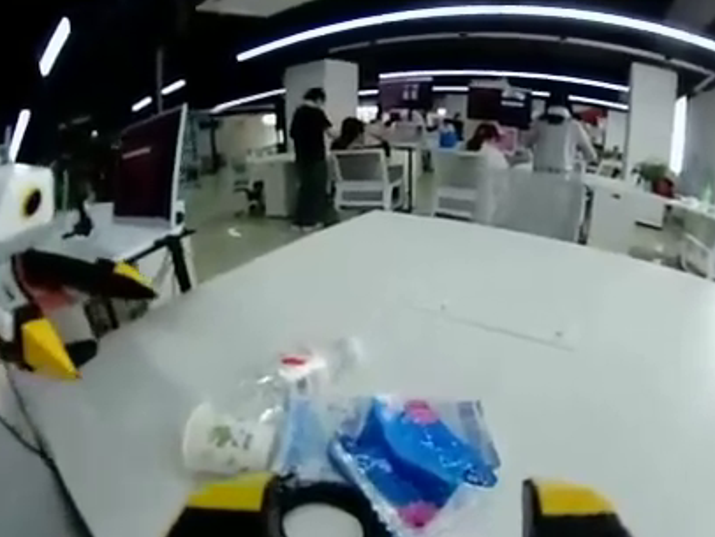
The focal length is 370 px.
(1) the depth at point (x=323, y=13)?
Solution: 392 centimeters
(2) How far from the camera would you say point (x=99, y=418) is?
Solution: 38 centimeters
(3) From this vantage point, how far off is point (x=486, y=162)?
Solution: 235 centimeters
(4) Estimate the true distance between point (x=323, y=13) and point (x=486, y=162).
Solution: 332 centimeters
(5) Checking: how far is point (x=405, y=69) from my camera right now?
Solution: 571 centimeters
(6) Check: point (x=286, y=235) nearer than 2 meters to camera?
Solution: no
